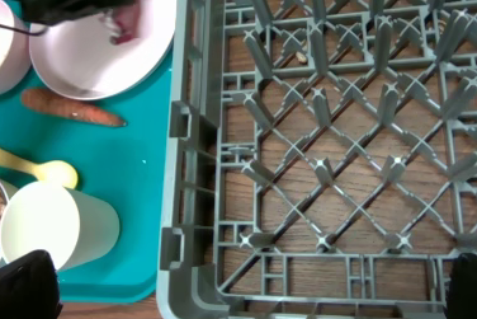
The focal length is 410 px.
<question>How far should the end effector advance along its axis to be level with the cup seen at (x=61, y=221)? In cm, please. Answer in JSON.</question>
<answer>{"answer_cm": 19.8}</answer>
<question>Along the direction of approach, how far does the grey rack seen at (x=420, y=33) lie ahead of the tips? In cm, please. Answer in JSON.</question>
<answer>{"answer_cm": 30.3}</answer>
<question>Along the approach axis, how far is the spoon ahead of the jaws? In cm, please. Answer in JSON.</question>
<answer>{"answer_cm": 29.5}</answer>
<question>So is the cup seen at (x=61, y=221) left of the fingers, or right of them? Answer in JSON.</question>
<answer>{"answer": "left"}</answer>
<question>Which way is the spoon, left or right of the gripper jaws? Answer in JSON.</question>
<answer>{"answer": "left"}</answer>
<question>The grey rack — left of the gripper or not? Answer in JSON.</question>
<answer>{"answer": false}</answer>
